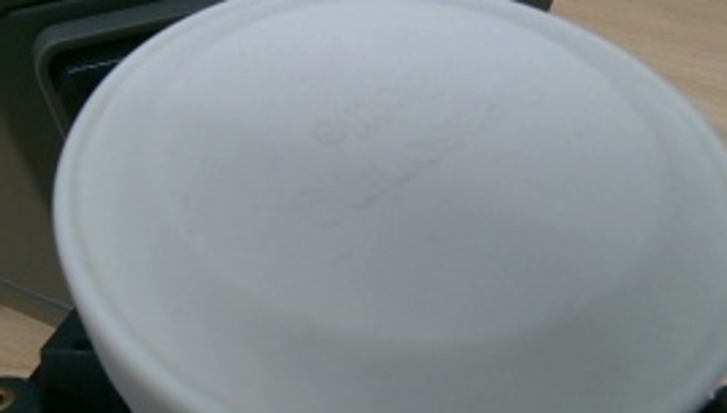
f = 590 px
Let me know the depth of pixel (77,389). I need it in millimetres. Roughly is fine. About 75 mm.
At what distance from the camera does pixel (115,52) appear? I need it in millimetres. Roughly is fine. About 82 mm.
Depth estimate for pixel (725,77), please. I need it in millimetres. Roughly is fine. About 289 mm.
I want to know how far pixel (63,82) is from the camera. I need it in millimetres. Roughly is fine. About 82 mm.
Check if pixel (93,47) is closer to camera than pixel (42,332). Yes.
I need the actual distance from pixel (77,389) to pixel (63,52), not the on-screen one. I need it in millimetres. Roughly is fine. About 48 mm.
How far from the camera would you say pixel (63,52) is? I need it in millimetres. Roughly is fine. About 83 mm.
